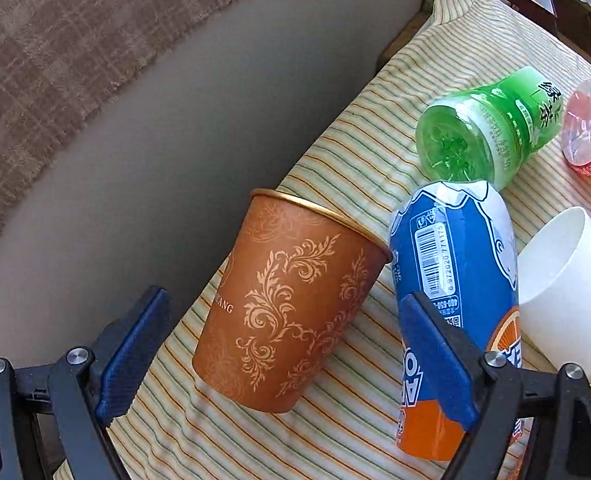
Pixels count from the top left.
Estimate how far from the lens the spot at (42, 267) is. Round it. About 17 cm.
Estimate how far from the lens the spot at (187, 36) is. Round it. About 17 cm.
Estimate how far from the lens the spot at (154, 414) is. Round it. About 15 cm.
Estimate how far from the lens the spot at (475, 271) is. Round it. About 11 cm.
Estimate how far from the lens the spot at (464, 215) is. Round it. About 12 cm.
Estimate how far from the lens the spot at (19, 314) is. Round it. About 16 cm.
